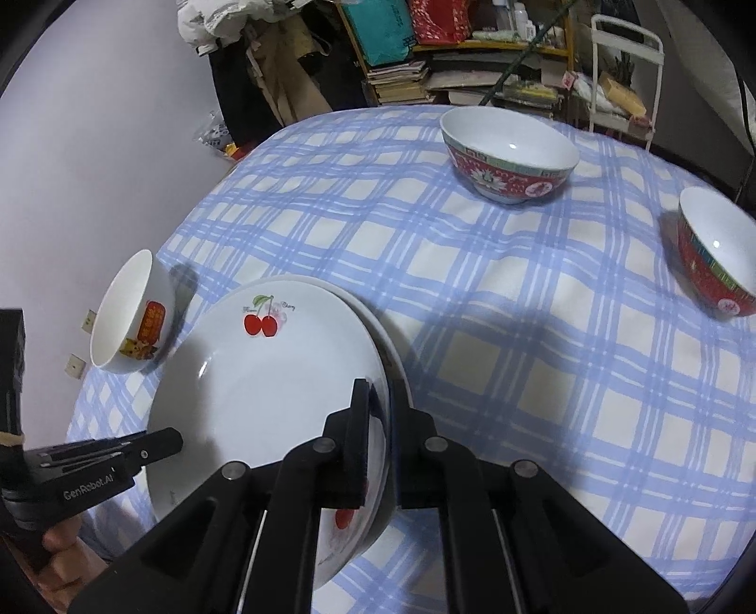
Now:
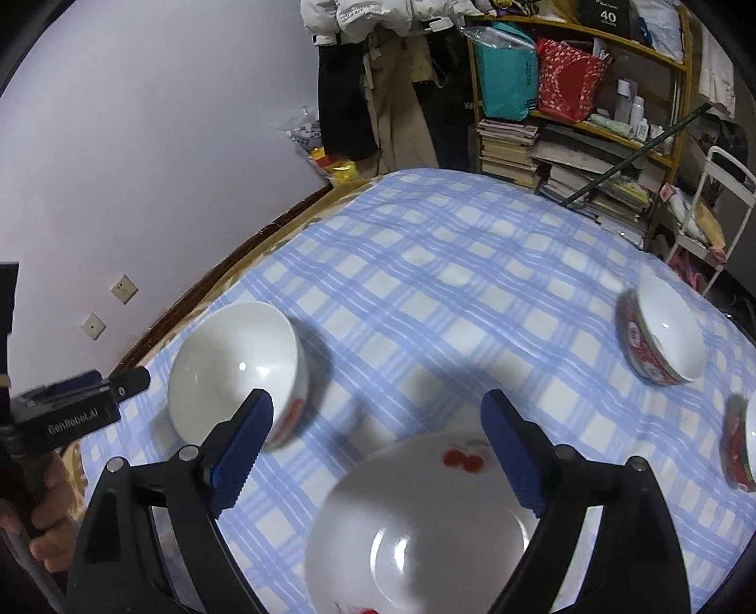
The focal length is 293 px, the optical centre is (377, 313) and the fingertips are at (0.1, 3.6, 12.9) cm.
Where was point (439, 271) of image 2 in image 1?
[307, 187]
